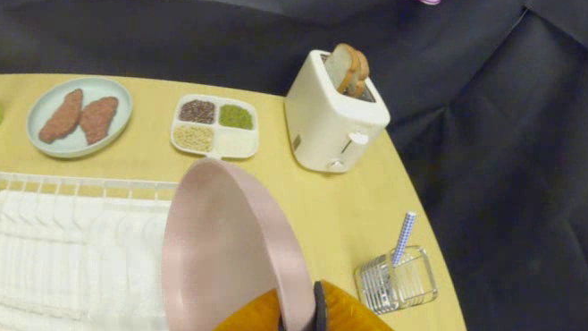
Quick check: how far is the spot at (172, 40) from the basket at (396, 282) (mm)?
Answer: About 700 mm.
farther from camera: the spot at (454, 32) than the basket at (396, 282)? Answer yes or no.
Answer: yes
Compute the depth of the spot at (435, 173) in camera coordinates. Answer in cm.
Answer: Looks like 99.2 cm.
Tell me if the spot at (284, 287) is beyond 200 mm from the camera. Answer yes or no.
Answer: no
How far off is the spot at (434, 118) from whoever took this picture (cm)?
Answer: Looks like 99.2 cm.
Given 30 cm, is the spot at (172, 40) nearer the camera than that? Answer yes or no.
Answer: no
